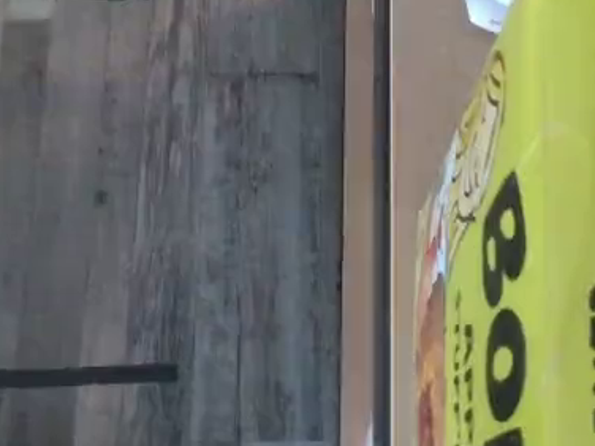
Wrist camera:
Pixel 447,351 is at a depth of 8 inches.
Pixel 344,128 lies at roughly 40 inches from the camera.
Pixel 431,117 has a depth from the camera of 12 inches.
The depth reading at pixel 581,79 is 5 inches.
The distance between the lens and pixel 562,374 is 5 inches.
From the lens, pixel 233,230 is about 42 inches away.
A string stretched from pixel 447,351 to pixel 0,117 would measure 39 inches.
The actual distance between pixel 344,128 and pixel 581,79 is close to 35 inches.
